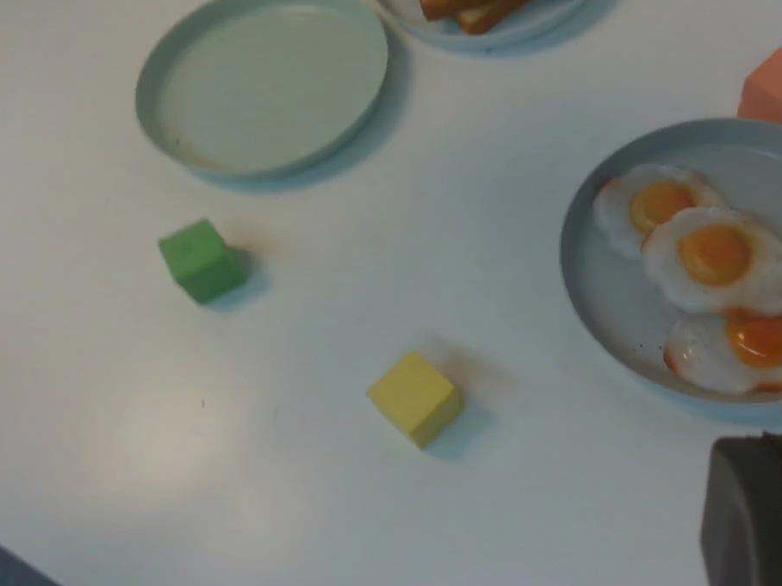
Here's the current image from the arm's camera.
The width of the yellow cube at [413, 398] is 4.5 centimeters.
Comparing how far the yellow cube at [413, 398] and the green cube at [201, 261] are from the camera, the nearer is the yellow cube.
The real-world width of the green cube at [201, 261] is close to 3.8 centimeters.
